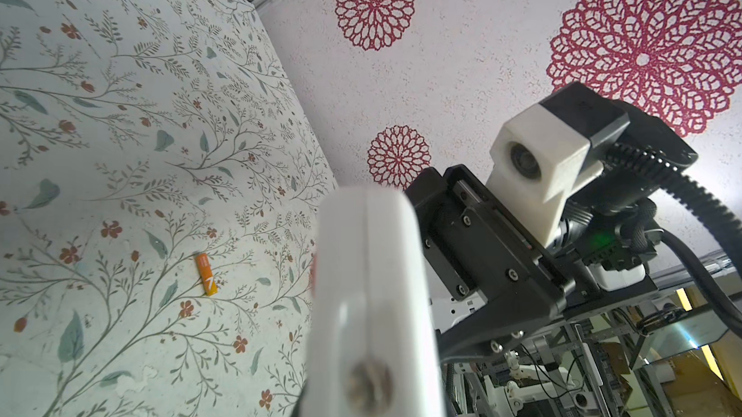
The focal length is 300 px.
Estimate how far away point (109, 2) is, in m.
0.37
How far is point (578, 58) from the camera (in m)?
0.69
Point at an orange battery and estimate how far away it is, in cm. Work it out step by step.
Pixel: (203, 263)
Opposite edges: (200, 253), (212, 294)
Size in the image = sqrt((212 - 200)^2 + (294 - 253)^2) = 43 px
Real size: about 4.3 cm
Distance = focal length * real size / size in the image = 300 * 4.3 / 43 = 30.0 cm
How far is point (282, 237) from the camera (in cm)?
48.5
